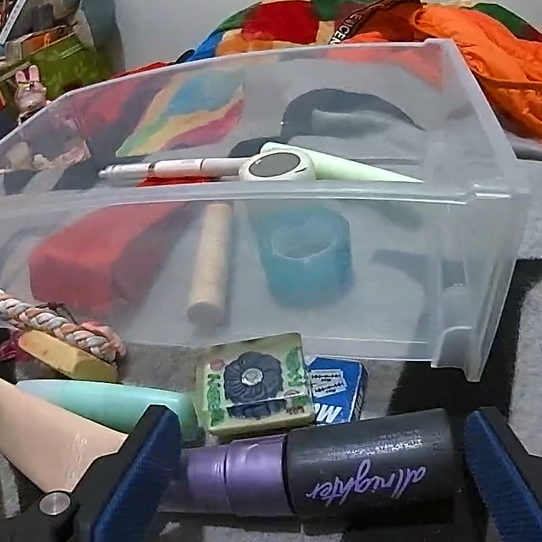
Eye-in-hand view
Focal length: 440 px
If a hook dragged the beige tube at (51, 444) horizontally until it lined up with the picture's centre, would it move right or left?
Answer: right
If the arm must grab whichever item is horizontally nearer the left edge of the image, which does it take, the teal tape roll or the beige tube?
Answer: the beige tube
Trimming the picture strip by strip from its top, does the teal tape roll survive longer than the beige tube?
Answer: no
